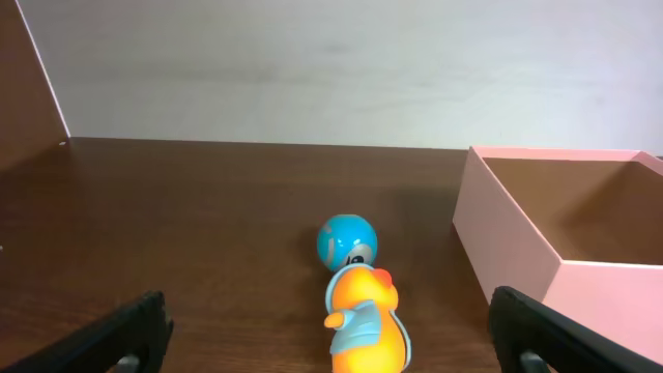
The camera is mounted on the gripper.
Input: Scrolling through this picture from its lower end, which of the duck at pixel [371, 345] or the blue ball do you come across first?
Output: The duck
Input: Taking the top-left corner as the origin, which would have the maximum y pixel coordinate, the blue ball or the duck?
Output: The duck
